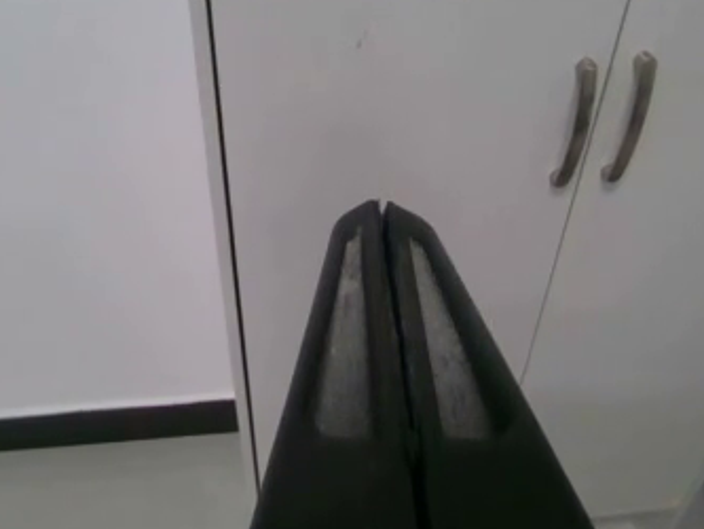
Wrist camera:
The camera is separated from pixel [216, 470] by 916 mm.
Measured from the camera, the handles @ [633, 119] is 421 mm away.
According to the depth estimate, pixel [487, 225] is 464 mm from the camera.
